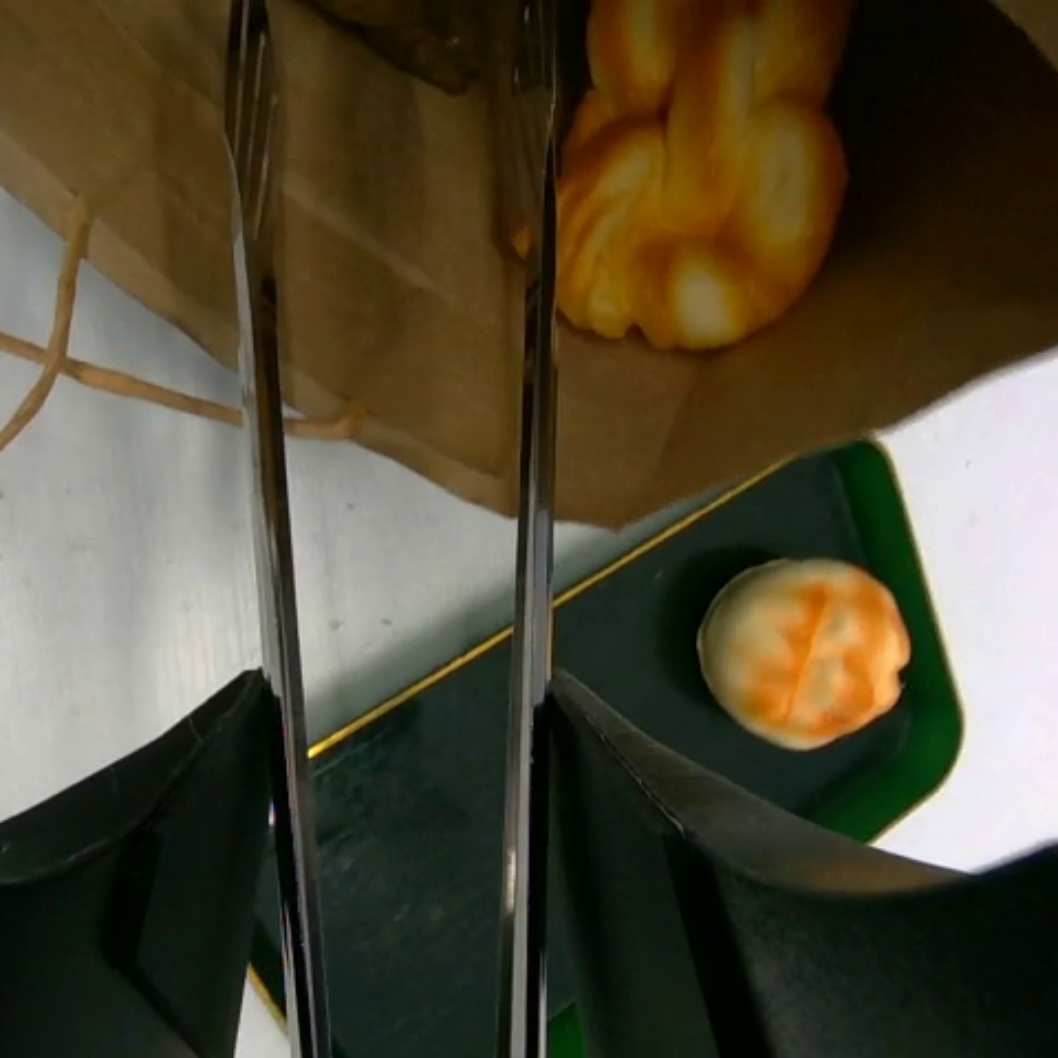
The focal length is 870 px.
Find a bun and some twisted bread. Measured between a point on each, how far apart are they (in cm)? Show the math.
Bun: pixel (801, 644), depth ≈ 32.1 cm
Twisted bread: pixel (704, 177), depth ≈ 20.4 cm
Difference in the image plane ≈ 14.6 cm
Depth difference = 32.1 − 20.4 = 11.7 cm
Straight-line distance = √(difference in the image plane² + depth difference²) = √(14.6² + 11.7²) = 18.7 cm
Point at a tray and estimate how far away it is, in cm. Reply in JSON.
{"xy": [408, 781], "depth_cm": 31.9}
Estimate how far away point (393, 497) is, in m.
0.30
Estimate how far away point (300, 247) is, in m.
0.20
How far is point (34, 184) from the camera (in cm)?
17.8
